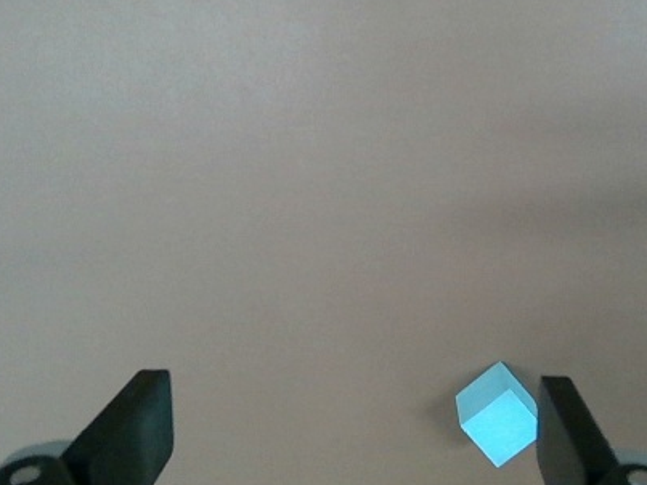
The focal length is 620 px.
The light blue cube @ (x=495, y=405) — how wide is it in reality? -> 6.9 centimetres.
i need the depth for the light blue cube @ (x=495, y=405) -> 59.8 centimetres.
